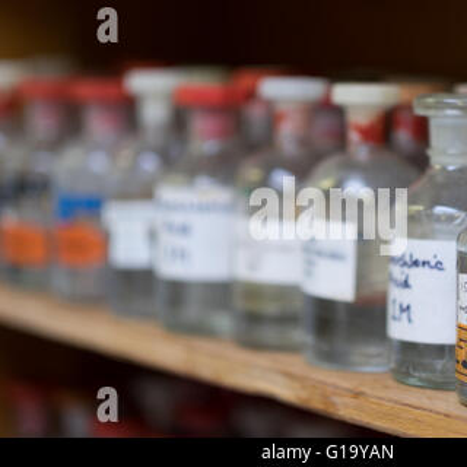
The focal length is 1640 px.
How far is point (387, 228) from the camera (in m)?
0.959
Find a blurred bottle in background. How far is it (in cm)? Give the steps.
Location: (438, 240)
Edge pixels: (412, 383), (461, 97)
Apparent size = sqrt((461 - 412)^2 + (383 - 97)^2) = 290 px
Real size ≈ 16.2 cm
Depth = focal length * real size / apparent size = 1640 * 16.2 / 290 = 91.6 cm
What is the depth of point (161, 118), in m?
1.203
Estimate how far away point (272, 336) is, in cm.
106.1
